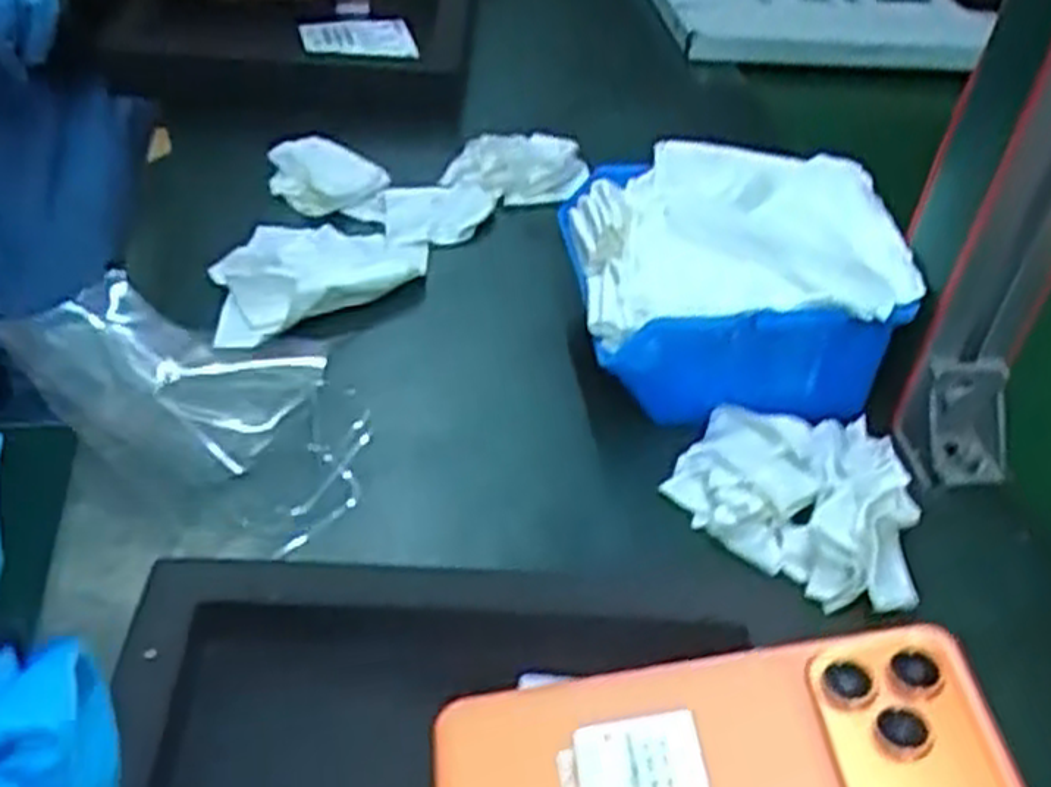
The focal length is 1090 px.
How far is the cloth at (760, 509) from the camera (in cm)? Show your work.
Opposite edges: (680, 454), (916, 606)
Actual size ≈ 11.4 cm
Size in pixels = √((916 - 680)² + (606 - 454)²) = 281 px
Distance from the camera = focal length · actual size / size in pixels = 1090 · 11.4 / 281 = 44.2 cm
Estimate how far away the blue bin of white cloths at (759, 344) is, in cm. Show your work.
Opposite edges: (558, 223), (874, 382)
Actual size ≈ 16.7 cm
Size in pixels = √((874 - 558)² + (382 - 223)²) = 354 px
Distance from the camera = focal length · actual size / size in pixels = 1090 · 16.7 / 354 = 51.4 cm
